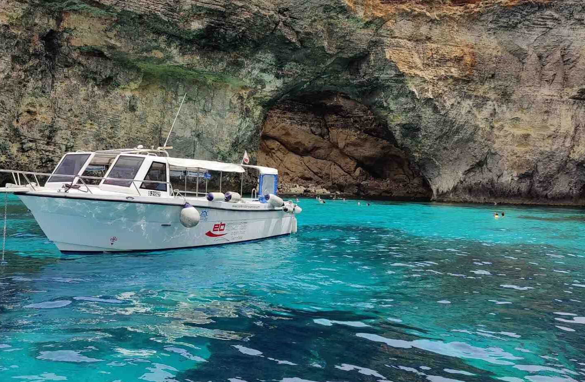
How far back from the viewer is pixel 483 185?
40282 millimetres

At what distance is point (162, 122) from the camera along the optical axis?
35.0 meters

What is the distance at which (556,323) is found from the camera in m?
6.90

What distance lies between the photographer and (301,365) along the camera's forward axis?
5.04 metres

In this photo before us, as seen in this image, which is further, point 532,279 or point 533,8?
point 533,8

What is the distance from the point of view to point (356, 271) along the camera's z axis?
10630 millimetres

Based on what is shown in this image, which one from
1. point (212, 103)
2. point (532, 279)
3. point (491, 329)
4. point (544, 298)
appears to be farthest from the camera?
point (212, 103)

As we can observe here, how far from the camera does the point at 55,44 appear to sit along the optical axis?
30676mm

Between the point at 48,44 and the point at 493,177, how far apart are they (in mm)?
34983

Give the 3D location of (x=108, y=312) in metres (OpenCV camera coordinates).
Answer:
(-2.63, 1.73, 6.73)

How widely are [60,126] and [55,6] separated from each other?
7.48 m

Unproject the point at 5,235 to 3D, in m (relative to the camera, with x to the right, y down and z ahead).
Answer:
(-8.38, 1.30, 13.78)

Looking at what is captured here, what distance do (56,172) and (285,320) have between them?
8.77m

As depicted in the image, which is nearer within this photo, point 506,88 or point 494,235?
point 494,235

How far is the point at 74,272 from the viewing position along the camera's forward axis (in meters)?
9.24

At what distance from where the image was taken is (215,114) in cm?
3638

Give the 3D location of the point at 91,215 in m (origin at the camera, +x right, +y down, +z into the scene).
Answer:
(-4.52, 0.54, 10.62)

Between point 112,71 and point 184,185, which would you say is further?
point 112,71

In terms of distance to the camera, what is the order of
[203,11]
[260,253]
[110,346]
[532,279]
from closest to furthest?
[110,346], [532,279], [260,253], [203,11]

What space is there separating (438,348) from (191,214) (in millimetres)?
7312

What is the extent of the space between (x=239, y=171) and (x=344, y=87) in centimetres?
2543

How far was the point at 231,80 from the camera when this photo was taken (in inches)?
1394

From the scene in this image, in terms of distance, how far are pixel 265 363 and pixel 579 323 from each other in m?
4.84
